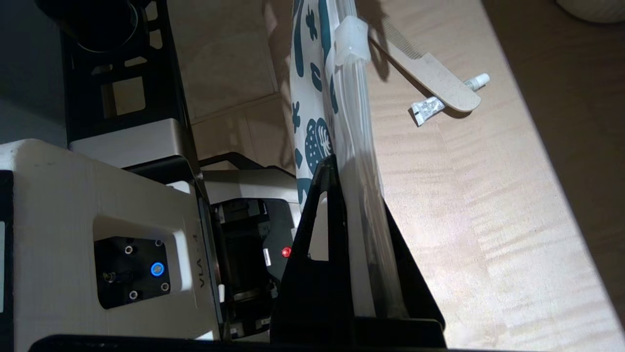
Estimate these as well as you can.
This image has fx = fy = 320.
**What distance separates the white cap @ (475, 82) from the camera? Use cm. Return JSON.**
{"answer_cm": 26.4}

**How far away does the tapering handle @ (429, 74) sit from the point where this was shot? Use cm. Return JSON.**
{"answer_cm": 26.8}

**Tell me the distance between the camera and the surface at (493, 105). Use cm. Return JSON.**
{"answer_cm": 27.1}

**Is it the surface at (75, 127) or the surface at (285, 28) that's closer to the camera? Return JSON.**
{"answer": "surface at (285, 28)"}

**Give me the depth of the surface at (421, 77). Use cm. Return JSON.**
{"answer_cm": 26.9}

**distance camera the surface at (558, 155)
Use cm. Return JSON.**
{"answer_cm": 25.6}

